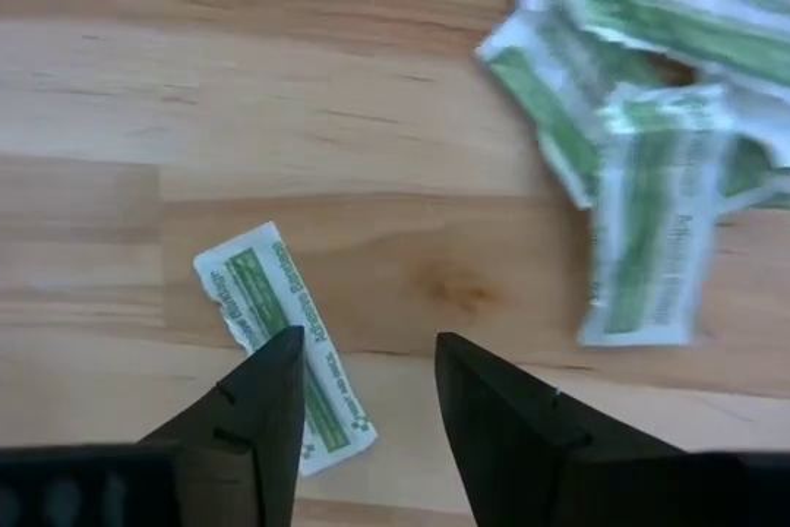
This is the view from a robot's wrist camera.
Question: For the bandage packet @ (729, 37) to reach the green-striped packet @ (670, 145), which vertical direction in the image does it need to move?
Answer: Down.

Question: To line up with the bandage packet @ (729, 37), does the gripper go right or left?
Answer: Right.

Question: Holding the camera still, in which sideways direction must the green-striped packet @ (670, 145) be moved to be centred in the image?
Answer: Left.

